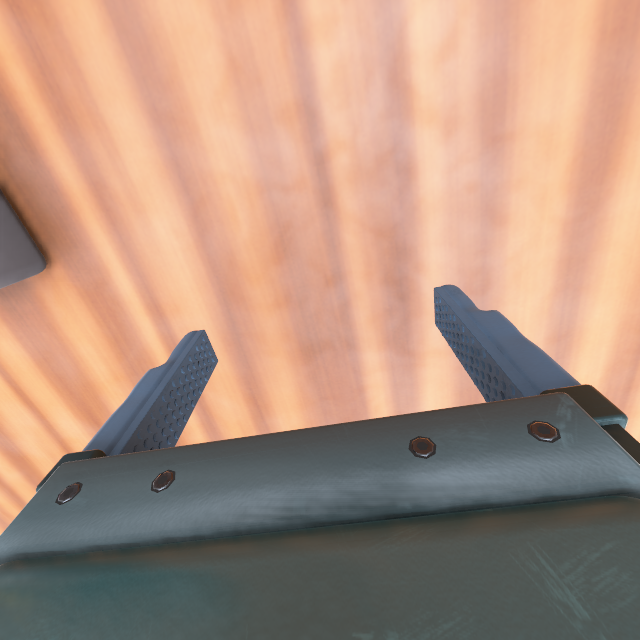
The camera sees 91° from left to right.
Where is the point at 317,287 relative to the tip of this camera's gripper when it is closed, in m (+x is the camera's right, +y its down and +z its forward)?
(-0.001, -0.024, 0.043)

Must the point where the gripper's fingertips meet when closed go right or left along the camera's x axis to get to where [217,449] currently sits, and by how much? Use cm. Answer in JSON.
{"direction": "left", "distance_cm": 2.1}

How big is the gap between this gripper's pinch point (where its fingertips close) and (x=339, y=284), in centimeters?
5.0

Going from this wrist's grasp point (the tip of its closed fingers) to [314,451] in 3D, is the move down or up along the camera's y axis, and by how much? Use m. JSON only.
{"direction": "down", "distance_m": 0.022}

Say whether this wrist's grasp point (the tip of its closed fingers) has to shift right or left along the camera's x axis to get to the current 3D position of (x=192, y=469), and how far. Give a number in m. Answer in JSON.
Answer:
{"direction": "left", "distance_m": 0.025}

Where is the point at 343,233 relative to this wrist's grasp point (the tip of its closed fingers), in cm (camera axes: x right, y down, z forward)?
(1.4, -5.3, 2.7)

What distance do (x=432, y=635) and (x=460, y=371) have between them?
20.4 centimetres

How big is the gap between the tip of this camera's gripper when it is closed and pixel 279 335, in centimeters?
6.8

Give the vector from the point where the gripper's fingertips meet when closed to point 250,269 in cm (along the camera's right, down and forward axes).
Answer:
(-4.3, -3.5, 4.1)

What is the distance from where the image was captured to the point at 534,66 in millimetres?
139

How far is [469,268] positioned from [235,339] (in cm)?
15.9

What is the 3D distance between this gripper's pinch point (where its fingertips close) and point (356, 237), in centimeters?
6.2

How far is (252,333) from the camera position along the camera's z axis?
215 millimetres

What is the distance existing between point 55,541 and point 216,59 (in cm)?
18.5

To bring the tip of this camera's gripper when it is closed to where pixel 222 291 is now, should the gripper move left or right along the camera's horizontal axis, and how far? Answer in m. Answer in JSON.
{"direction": "left", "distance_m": 0.063}

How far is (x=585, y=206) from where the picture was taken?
164 mm

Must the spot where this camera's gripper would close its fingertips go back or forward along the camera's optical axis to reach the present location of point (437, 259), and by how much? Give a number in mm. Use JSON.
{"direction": "forward", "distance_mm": 30}

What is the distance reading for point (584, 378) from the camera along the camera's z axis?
0.704 feet

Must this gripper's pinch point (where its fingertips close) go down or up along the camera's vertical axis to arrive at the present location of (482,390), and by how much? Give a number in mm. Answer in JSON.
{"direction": "down", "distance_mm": 21}

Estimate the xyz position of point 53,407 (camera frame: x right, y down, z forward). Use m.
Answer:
(-0.226, 0.074, 0.263)
